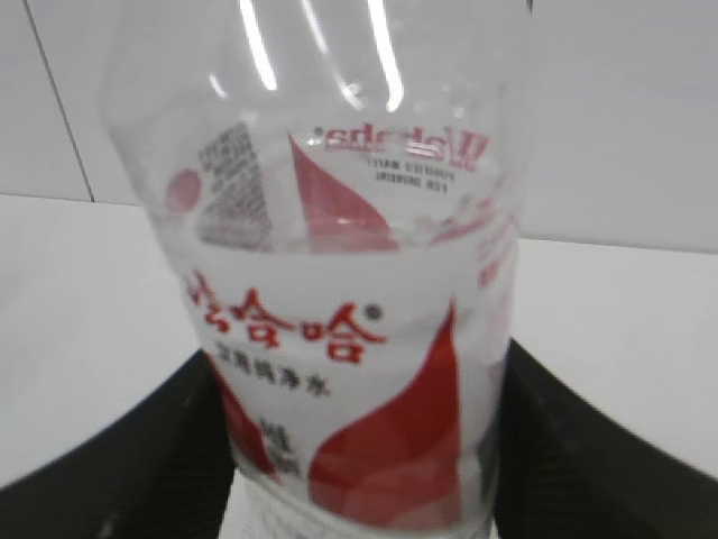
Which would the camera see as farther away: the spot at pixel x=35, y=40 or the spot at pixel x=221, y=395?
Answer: the spot at pixel x=35, y=40
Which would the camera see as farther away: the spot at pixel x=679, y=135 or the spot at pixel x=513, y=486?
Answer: the spot at pixel x=679, y=135
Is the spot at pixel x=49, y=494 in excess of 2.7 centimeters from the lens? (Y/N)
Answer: Y
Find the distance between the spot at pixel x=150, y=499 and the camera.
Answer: 6.6 centimeters
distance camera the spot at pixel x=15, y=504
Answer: 6.2 centimeters
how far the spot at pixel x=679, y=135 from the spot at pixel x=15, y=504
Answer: 40.3 centimeters
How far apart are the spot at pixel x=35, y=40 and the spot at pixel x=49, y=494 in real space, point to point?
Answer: 50.5 centimeters
